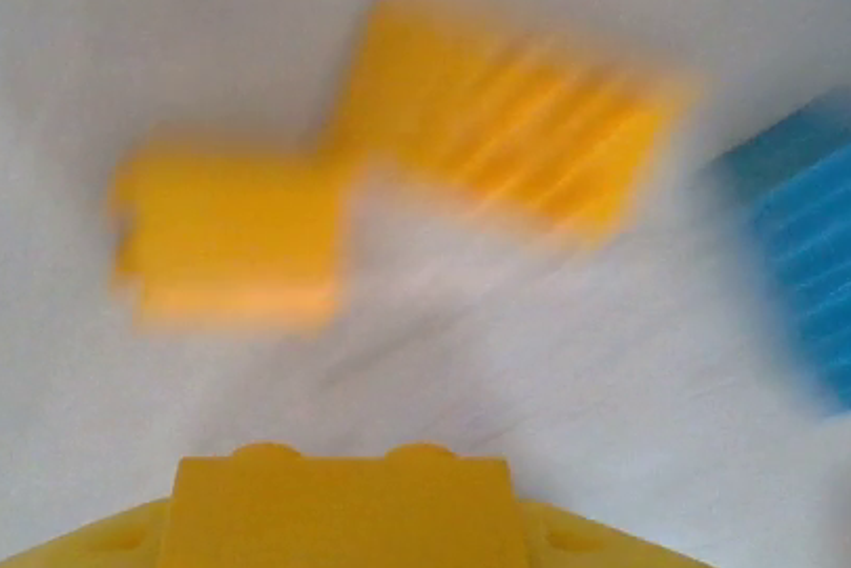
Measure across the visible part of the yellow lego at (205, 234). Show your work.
Actual span ≈ 3.8 cm
Opposite edges: (128, 233), (340, 236)
Span in pixels = √((340 - 128)² + (236 - 233)²) = 212 px
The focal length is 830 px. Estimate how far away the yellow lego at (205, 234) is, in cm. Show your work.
Depth = focal length · actual span / span in pixels = 830 · 3.8 / 212 = 14.9 cm
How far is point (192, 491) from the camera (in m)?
0.07
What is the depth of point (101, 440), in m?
0.18
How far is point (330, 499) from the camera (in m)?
0.07
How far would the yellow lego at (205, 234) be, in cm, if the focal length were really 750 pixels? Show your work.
Depth = focal length · actual span / span in pixels = 750 · 3.8 / 212 = 13.4 cm
